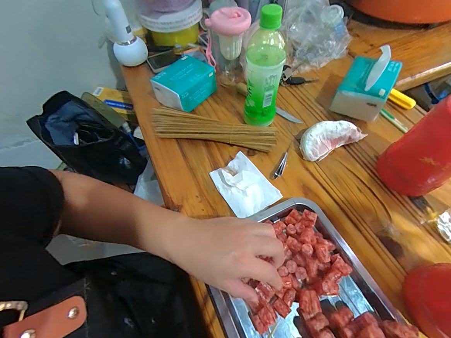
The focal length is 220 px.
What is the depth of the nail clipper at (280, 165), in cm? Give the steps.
Edges: (287, 152), (273, 178)
True size ≈ 5.7 cm
Apparent size = √((287 - 273)² + (178 - 152)²) = 30 px
Distance = focal length × true size / apparent size = 220 × 5.7 / 30 = 41.8 cm
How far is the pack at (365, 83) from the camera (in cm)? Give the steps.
Edges: (388, 45), (351, 117)
True size ≈ 17.1 cm
Apparent size = √((388 - 351)² + (117 - 45)²) = 81 px
Distance = focal length × true size / apparent size = 220 × 17.1 / 81 = 46.4 cm
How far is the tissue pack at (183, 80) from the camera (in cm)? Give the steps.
Edges: (160, 103), (212, 66)
True size ≈ 14.9 cm
Apparent size = √((212 - 160)² + (103 - 66)²) = 64 px
Distance = focal length × true size / apparent size = 220 × 14.9 / 64 = 51.2 cm
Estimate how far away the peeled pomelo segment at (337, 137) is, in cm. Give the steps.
Edges: (302, 156), (358, 127)
True size ≈ 12.5 cm
Apparent size = √((358 - 302)² + (156 - 127)²) = 63 px
Distance = focal length × true size / apparent size = 220 × 12.5 / 63 = 43.7 cm
